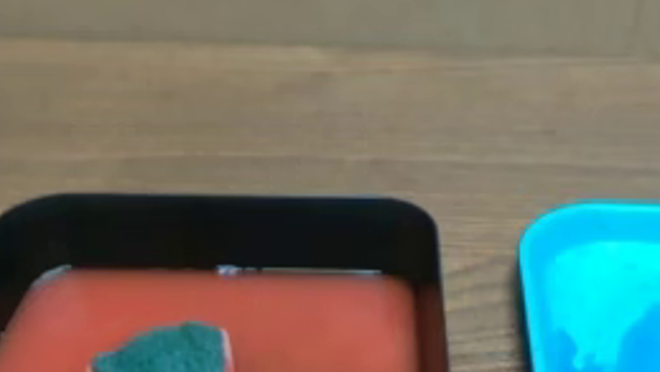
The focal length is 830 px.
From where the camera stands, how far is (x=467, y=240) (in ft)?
1.35

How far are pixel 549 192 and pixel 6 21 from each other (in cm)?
44.6

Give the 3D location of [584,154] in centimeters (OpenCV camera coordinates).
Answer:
(15.2, -1.9, 48.1)

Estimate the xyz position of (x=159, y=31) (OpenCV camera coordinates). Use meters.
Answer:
(-0.130, -0.119, 0.647)

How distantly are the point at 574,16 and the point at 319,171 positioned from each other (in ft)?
0.84

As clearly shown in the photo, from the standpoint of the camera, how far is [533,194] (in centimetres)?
44.4

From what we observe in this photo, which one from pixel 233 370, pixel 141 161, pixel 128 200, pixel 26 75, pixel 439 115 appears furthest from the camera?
pixel 26 75

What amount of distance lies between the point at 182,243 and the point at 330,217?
6.8 cm

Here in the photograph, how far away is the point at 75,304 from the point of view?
1.206ft

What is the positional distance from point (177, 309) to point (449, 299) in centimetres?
12.0

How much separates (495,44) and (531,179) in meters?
0.19

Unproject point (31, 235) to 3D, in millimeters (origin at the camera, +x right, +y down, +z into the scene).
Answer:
(-129, 21, 372)

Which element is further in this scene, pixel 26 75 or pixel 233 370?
pixel 26 75

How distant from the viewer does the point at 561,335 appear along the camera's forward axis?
347 mm

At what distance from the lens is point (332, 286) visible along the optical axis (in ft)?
1.23

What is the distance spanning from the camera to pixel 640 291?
1.210ft

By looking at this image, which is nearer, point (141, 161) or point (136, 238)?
point (136, 238)

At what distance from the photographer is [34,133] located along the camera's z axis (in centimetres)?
51.3

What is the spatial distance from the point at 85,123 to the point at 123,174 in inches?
2.78

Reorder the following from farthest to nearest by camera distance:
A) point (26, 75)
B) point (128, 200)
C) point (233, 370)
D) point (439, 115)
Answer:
point (26, 75) → point (439, 115) → point (128, 200) → point (233, 370)

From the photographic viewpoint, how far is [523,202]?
1.442 feet

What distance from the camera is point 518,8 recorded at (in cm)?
60.2

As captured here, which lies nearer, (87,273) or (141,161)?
(87,273)
